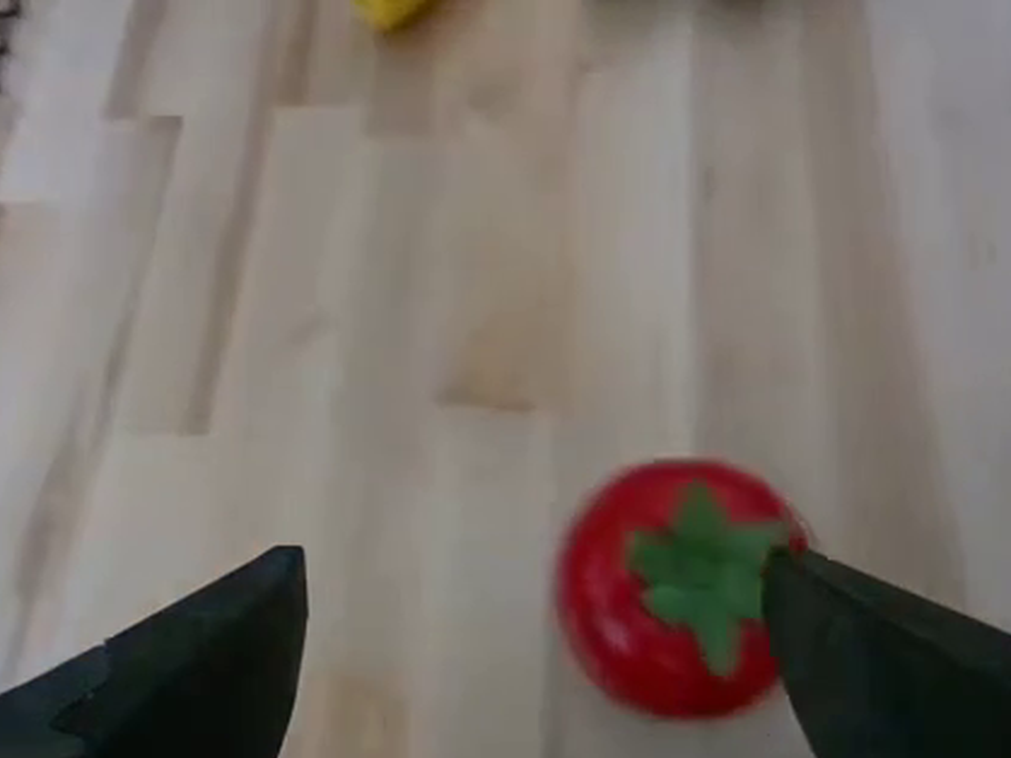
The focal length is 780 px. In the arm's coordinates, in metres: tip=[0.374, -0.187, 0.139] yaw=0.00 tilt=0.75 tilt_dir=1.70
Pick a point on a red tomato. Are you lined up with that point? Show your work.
Red tomato: pixel (640, 655)
Going straight down, the gripper lands at: (561, 680)
Gap right in the image ≈ 0.020 m
Gap up in the image ≈ 0.000 m
Image right, in the arm's axes = (cos(yaw), sin(yaw)) = (cos(0.00), sin(0.00)) = (1.000, 0.000)
Image up, in the arm's axes = (-sin(yaw), cos(yaw)) = (0.000, 1.000)
Move = gap right × image right + gap up × image up = 0.020 × (1.000, 0.000) + 0.000 × (0.000, 1.000) = (0.020, 0.000) m
Goal = tip + move = (0.374, -0.187) + (0.020, 0.000) = (0.394, -0.187) m
Length of the move = √(0.020² + 0.000²) = 0.02000 m
Lined up (within 0.02 m)? 0.02000 ≥ 0.02, so no
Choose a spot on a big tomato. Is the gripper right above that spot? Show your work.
Big tomato: pixel (679, 532)
Going straight down, the gripper lands at: (561, 680)
Gap right in the image ≈ 0.031 m
Gap up in the image ≈ 0.028 m
Image right, in the arm's axes = (cos(yaw), sin(yaw)) = (cos(0.00), sin(0.00)) = (1.000, 0.000)
Image up, in the arm's axes = (-sin(yaw), cos(yaw)) = (0.000, 1.000)
Move = gap right × image right + gap up × image up = 0.031 × (1.000, 0.000) + 0.028 × (0.000, 1.000) = (0.031, 0.028) m
Goal = tip + move = (0.374, -0.187) + (0.031, 0.028) = (0.405, -0.159) m
Length of the move = √(0.031² + 0.028²) = 0.042 m
Lined up (within 0.02 m)? 0.042 ≥ 0.02, so no
